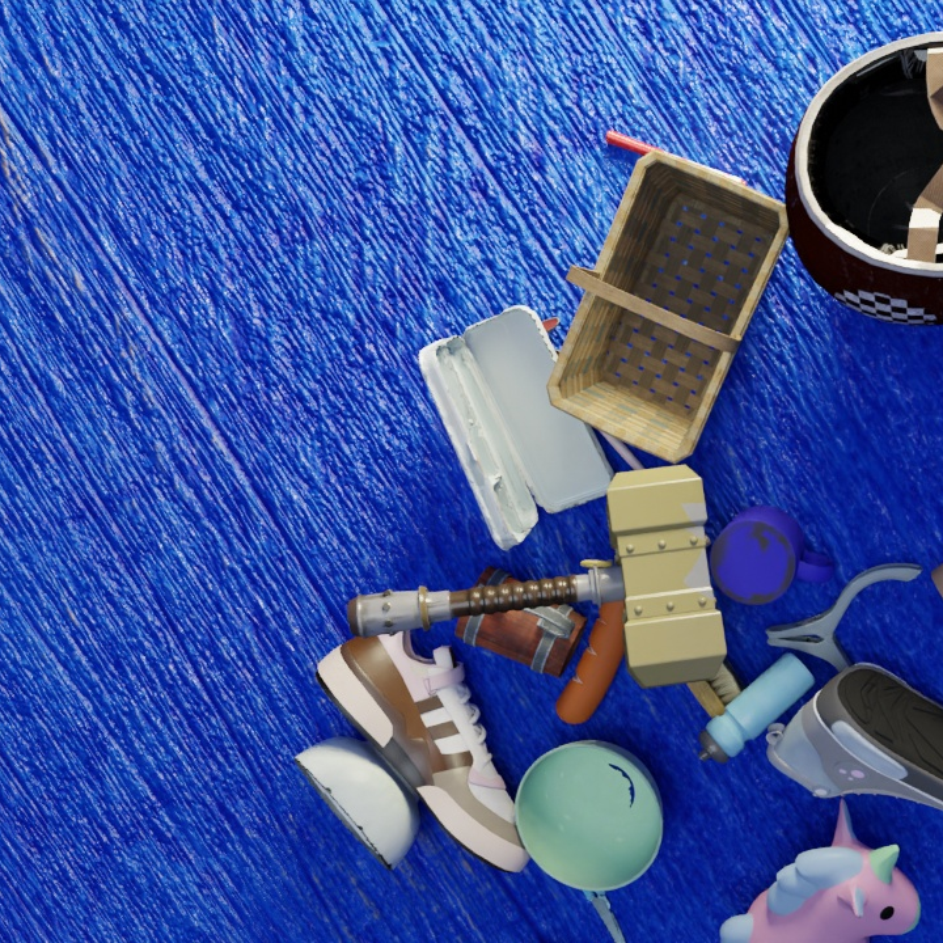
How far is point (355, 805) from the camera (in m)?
1.206
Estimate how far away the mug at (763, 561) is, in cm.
112.6
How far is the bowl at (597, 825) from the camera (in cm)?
120.7
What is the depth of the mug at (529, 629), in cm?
118.2
